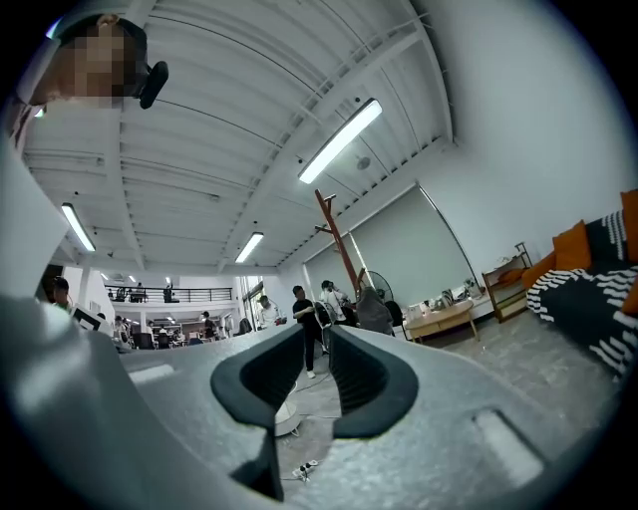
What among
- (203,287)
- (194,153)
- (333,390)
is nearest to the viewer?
(194,153)

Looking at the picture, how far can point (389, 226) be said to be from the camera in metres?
2.81

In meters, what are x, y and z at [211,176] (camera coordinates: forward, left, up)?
(1.604, 1.380, 0.996)

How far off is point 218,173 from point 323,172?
1482 mm

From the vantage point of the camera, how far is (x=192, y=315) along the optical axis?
4435mm

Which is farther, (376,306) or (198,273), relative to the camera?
(198,273)

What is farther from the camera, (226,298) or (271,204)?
(226,298)

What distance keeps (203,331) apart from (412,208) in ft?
24.09

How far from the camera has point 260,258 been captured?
410.6 centimetres

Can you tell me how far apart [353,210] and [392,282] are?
5.544 feet

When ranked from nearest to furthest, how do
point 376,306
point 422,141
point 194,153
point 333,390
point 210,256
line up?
1. point 376,306
2. point 194,153
3. point 333,390
4. point 422,141
5. point 210,256

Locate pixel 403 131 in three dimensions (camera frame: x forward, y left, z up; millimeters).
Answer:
(1711, -1277, 1814)

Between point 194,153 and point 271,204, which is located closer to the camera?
point 194,153

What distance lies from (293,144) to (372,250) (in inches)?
94.57

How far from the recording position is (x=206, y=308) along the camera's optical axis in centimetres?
457.4

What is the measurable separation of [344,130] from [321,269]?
3.19 m

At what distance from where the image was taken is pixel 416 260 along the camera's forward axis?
2442 millimetres

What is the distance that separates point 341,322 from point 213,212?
9.158ft

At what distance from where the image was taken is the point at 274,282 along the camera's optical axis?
16.811 feet

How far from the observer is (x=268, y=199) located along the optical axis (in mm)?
2307

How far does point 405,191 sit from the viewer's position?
98.35 inches

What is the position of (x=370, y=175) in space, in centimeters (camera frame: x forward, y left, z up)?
(244.8, -94.2, 138.8)

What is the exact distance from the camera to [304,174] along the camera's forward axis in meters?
1.63
